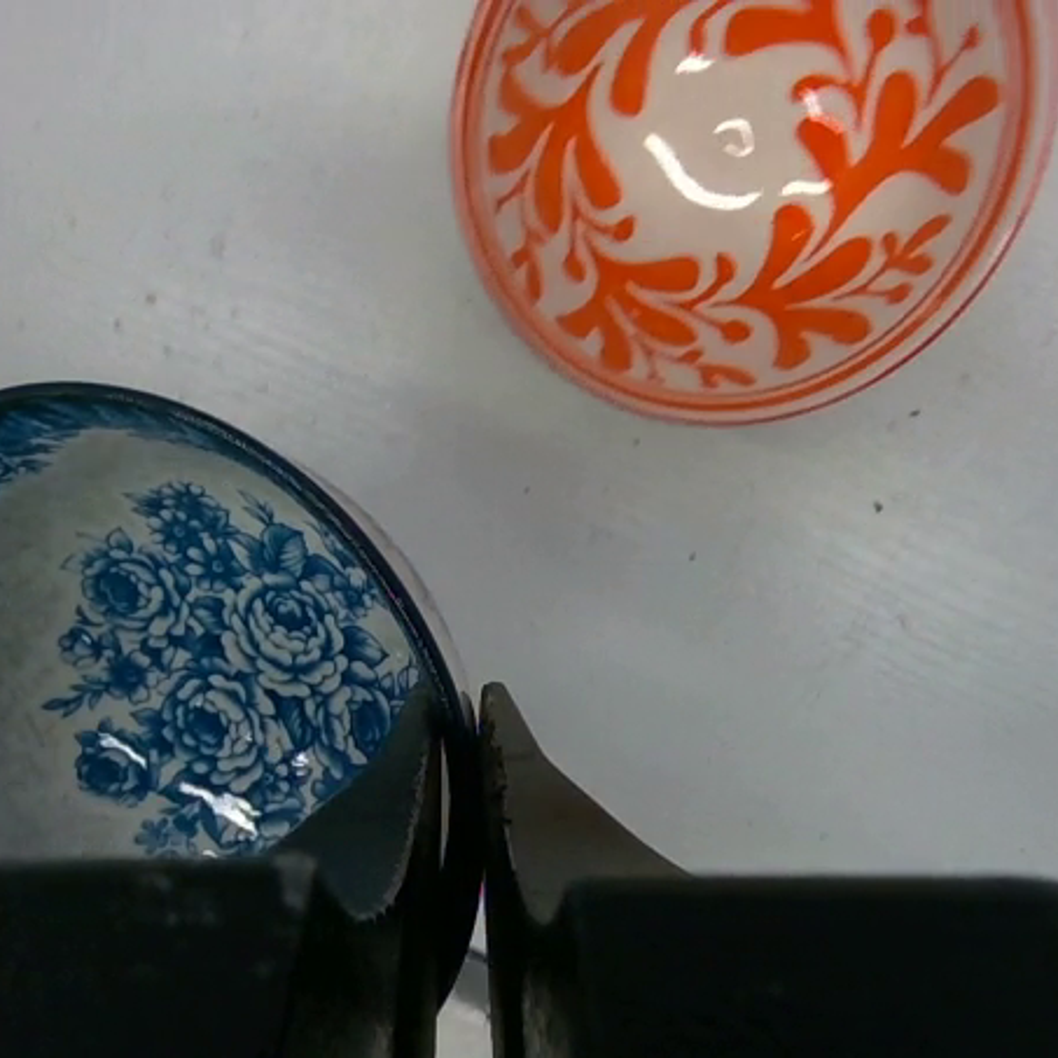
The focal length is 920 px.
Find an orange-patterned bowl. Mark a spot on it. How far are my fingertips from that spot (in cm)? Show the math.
Where the fingertips would meet: pixel (465, 686), depth ~ 14.9 cm
Orange-patterned bowl: pixel (732, 204), depth ~ 22.0 cm
Ahead = object depth - fingertip depth = 22.0 - 14.9 = 7.1 cm
Right of the fingertips ~ 6.4 cm
Down from the fingertips ~ -10.7 cm
Straight-line distance = sqrt(ahead**2 + right**2 + down**2) = sqrt(7.1**2 + 6.4**2 + (-10.7)**2) = 14.3 cm
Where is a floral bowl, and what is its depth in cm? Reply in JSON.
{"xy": [110, 636], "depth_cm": 17.8}
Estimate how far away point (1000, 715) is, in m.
0.26
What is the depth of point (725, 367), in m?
0.21
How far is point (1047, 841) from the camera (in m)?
0.27
